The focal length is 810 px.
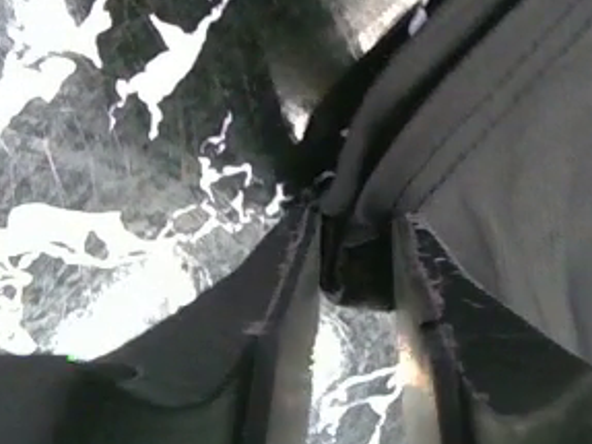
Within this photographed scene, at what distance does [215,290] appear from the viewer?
0.350 feet

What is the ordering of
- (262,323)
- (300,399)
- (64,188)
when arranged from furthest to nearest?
(64,188) → (300,399) → (262,323)

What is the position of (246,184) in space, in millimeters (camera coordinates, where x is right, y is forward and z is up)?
(-9, 147, 7)

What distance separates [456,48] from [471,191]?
0.124 feet

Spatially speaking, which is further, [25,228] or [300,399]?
[25,228]

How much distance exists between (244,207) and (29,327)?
0.050m

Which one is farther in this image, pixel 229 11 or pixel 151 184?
pixel 151 184

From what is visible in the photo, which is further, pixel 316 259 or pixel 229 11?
pixel 316 259

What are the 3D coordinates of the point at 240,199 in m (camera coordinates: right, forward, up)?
(-0.010, 0.150, 0.004)

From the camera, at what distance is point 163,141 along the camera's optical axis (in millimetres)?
137

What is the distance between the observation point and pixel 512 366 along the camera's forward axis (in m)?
0.080

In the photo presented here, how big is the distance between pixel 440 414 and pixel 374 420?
143 millimetres

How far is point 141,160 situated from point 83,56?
0.073 ft

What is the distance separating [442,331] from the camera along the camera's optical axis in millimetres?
91

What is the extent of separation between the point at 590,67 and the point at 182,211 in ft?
0.266

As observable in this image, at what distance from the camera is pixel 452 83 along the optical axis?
0.461 ft

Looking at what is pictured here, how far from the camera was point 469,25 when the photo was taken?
13.1 cm

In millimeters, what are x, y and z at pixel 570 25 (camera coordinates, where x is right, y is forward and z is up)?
(49, 136, 35)

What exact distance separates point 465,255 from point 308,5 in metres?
0.076

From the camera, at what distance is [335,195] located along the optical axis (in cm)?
15.3

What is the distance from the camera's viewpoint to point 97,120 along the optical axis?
0.132 metres

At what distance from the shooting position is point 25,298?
15.8 cm

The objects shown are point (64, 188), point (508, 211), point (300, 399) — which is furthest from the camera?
point (508, 211)
